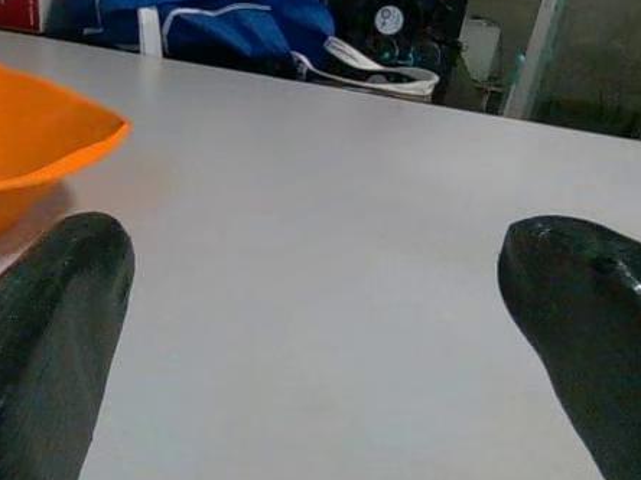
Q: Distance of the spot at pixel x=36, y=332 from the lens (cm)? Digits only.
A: 6.4
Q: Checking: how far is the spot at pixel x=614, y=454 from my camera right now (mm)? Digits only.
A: 81
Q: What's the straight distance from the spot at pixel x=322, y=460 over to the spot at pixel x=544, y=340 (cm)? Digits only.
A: 13.0
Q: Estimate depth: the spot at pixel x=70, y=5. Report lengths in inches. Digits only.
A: 31.9
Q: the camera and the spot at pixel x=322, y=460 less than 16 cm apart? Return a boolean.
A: false
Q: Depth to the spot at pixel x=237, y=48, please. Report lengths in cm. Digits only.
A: 75.8
